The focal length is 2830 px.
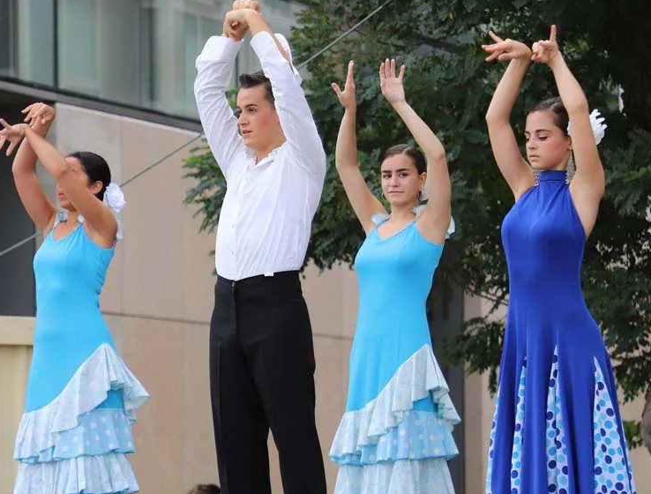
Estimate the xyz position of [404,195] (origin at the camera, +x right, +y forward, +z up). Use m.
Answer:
(0.31, 11.28, 0.21)

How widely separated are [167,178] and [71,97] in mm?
1932

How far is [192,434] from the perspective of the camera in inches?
968

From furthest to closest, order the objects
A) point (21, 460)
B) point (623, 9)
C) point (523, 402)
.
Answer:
point (623, 9) → point (21, 460) → point (523, 402)

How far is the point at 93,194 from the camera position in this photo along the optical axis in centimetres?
1131

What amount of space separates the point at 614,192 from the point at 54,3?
8026 mm

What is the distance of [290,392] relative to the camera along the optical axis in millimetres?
8944

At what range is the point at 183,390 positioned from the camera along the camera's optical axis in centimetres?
2456

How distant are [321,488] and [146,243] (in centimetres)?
1507

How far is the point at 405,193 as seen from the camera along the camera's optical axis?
37.0ft

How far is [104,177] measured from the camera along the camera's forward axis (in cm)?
1158

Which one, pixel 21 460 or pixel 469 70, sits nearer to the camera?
pixel 21 460

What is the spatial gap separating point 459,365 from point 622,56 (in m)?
3.26

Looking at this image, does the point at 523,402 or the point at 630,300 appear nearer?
the point at 523,402

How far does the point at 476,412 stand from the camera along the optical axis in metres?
30.0

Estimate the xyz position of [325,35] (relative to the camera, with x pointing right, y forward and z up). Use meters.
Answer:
(0.00, 17.51, 1.30)

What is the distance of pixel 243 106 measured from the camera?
938cm

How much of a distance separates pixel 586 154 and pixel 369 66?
808 cm

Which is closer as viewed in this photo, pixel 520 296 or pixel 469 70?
pixel 520 296

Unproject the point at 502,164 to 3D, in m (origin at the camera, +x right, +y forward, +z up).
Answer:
(0.58, 9.27, 0.27)

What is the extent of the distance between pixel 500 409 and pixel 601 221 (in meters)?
8.84

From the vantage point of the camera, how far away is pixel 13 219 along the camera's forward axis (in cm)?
2250

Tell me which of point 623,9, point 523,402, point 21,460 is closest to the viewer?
point 523,402
